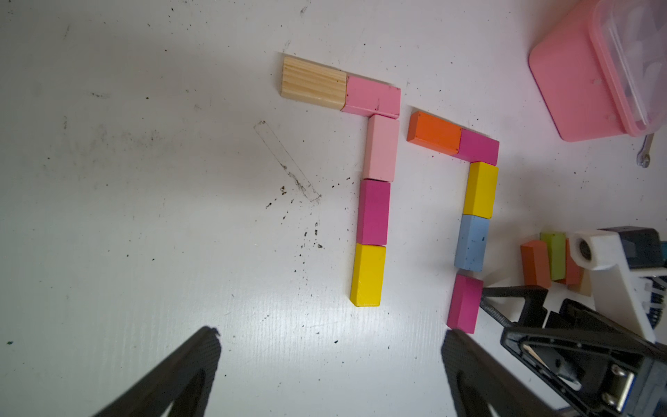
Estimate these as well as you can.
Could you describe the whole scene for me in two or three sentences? A scuffed white surface holds two lines of colored blocks, each bending at a corner like an upside-down L. On the right, a black and white robot gripper reaches in beside a magenta block, with a few more blocks behind it. A pink container with a clear lid sits in the upper right corner, and two dark, blurry gripper fingers show at the bottom edge.
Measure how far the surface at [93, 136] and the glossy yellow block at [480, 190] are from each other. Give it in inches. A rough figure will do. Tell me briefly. It comes to 15 inches.
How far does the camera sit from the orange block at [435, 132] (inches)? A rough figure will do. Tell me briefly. Somewhere near 10 inches.
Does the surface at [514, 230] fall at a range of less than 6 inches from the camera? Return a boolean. false
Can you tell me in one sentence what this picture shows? Colorful rectangular blocks are laid out in two matching angled lines on a white surface, with a second robot gripper reaching in from the right and a pink container in the top corner.
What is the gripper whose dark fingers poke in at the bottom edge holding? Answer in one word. Nothing
